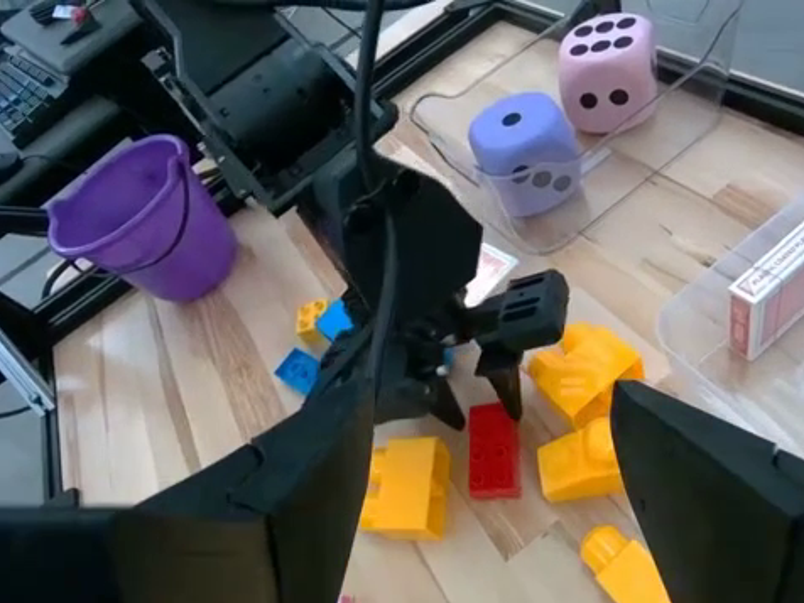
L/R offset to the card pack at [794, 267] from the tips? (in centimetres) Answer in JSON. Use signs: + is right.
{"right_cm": 19.5}
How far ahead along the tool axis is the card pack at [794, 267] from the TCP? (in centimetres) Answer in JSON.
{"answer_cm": 21.3}
